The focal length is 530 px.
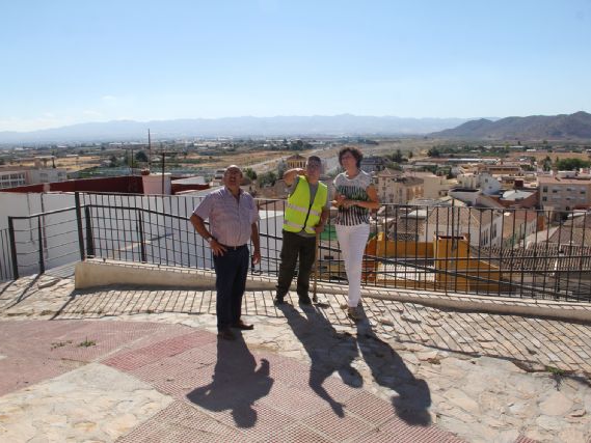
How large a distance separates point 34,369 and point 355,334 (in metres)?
2.71

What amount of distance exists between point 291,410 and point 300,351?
104 cm

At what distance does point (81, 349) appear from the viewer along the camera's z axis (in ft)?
15.1

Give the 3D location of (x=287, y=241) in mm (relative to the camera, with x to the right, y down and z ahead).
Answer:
(-85, 202, 5477)

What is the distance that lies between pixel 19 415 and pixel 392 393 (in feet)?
8.02

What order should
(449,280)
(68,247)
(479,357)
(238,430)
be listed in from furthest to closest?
(68,247) > (449,280) > (479,357) > (238,430)

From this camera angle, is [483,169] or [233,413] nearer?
[233,413]

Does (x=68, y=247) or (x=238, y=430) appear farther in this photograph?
(x=68, y=247)

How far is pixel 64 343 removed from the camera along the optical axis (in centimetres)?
480

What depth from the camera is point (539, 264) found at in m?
12.2

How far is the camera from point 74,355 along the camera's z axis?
4446 millimetres

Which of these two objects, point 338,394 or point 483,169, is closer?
point 338,394

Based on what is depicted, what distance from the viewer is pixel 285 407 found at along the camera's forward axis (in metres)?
3.54

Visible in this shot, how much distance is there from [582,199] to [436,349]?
58602mm

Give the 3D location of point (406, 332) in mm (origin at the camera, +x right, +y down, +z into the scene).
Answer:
(1052, 1052, 5055)

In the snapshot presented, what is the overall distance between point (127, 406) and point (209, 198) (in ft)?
6.09

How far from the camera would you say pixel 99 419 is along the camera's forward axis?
3.27 m

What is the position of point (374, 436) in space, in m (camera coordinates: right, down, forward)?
(0.48, 1.32, 3.27)

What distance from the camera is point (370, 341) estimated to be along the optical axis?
481 centimetres

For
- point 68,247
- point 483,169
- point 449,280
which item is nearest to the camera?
point 449,280

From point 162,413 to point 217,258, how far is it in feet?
5.26

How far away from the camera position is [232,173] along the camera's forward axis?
15.2ft

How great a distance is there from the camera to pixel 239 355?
4.39 m
